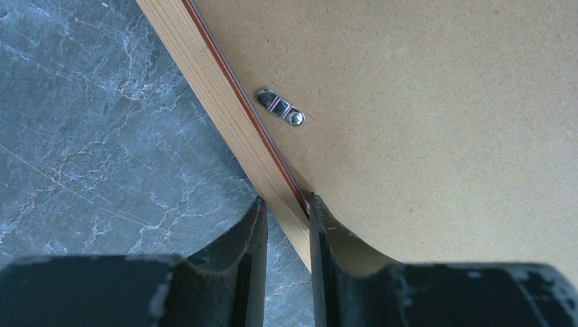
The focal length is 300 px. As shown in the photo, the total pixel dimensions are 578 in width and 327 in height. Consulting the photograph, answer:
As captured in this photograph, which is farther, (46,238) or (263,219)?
(46,238)

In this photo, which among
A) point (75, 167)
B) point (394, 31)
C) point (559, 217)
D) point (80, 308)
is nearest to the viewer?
point (80, 308)

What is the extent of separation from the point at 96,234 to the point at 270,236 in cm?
12.8

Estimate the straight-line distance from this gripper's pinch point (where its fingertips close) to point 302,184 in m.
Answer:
0.012

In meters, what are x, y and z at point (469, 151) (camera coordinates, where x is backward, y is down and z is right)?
(-0.151, -0.007, 0.090)

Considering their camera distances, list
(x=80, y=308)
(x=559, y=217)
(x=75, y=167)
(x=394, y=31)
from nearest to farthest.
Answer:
(x=80, y=308)
(x=394, y=31)
(x=75, y=167)
(x=559, y=217)

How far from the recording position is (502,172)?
0.518ft

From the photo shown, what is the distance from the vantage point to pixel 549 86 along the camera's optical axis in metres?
0.139

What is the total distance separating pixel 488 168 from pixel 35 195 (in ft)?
0.781

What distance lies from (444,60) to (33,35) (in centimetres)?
17.3

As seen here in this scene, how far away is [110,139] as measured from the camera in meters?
0.141

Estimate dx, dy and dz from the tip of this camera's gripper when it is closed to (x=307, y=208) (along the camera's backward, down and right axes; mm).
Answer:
(-3, 4, 9)

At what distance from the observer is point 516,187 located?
6.39 inches

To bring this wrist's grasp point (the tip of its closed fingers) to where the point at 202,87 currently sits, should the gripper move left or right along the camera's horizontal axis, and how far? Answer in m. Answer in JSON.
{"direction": "left", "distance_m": 0.035}

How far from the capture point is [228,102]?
120 mm

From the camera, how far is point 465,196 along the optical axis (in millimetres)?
163

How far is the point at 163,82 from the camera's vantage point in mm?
131

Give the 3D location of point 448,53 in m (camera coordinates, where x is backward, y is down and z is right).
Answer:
(-0.129, -0.049, 0.068)

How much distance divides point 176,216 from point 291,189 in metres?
0.069

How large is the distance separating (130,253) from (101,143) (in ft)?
0.230

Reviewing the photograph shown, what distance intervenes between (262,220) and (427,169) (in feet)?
0.297

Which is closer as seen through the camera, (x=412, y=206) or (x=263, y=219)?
(x=263, y=219)

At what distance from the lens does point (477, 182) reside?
16.0 centimetres

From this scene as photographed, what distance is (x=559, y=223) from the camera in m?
0.175

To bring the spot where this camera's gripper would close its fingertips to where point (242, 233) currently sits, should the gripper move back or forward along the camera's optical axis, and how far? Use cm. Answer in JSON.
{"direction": "back", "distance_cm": 5.2}

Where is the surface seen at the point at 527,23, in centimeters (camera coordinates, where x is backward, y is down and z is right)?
(-12.7, -6.1, 10.1)
